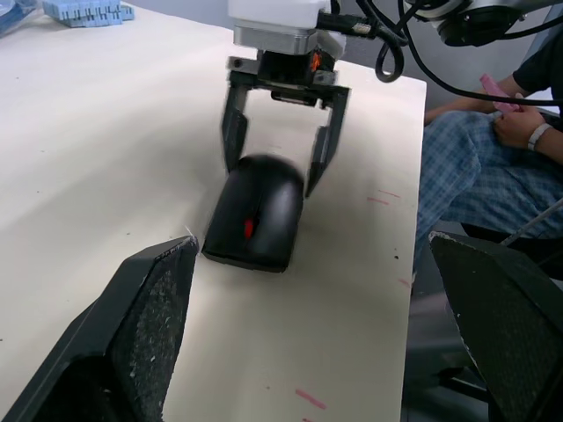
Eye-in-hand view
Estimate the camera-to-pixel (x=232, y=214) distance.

0.24 meters.

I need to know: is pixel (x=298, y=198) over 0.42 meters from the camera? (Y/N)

N.

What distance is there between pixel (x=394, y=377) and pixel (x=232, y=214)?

0.14 meters.

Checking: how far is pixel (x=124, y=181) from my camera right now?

0.29 meters.

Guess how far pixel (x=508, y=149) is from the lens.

0.86 meters.

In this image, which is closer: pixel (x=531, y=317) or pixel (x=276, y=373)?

Pixel (x=531, y=317).

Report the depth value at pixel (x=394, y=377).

0.19 meters.

